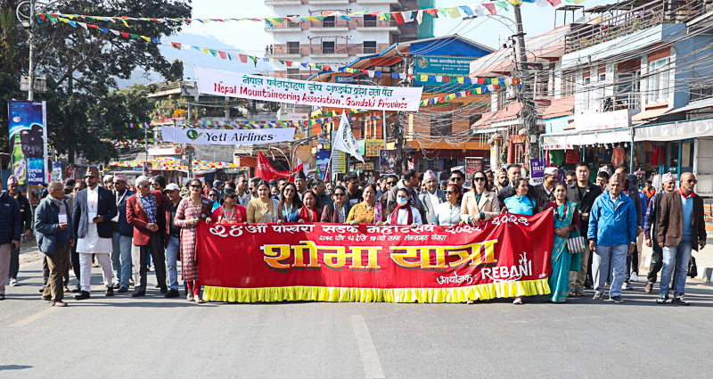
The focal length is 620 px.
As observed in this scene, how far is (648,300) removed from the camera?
8.79m

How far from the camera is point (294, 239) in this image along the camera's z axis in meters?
8.70

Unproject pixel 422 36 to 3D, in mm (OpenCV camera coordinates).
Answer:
(8218, -19231, 77562)

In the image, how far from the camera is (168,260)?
30.4 ft

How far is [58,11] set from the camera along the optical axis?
2845 centimetres

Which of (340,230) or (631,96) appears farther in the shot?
(631,96)

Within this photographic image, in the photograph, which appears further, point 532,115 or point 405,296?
point 532,115

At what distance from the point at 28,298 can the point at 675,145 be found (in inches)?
768

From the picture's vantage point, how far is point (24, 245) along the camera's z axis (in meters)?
17.1

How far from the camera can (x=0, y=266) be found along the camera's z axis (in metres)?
9.08

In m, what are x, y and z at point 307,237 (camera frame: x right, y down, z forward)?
(-0.68, 0.68, 8.70)

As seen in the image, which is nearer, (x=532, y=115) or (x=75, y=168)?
(x=532, y=115)

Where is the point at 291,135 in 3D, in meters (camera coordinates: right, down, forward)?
(-1.99, -1.65, 19.06)

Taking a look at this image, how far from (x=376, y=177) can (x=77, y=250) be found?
3606 centimetres

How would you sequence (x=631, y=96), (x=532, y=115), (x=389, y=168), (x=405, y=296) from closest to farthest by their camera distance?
(x=405, y=296) < (x=532, y=115) < (x=631, y=96) < (x=389, y=168)

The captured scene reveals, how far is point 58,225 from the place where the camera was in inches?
336

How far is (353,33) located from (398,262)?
64598mm

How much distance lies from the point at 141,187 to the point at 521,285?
5.62 metres

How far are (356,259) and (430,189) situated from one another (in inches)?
71.0

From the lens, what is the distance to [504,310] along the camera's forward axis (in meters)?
7.75

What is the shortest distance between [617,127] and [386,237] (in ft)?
50.3

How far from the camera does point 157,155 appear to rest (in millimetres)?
64812

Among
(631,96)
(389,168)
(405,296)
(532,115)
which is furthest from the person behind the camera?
(389,168)
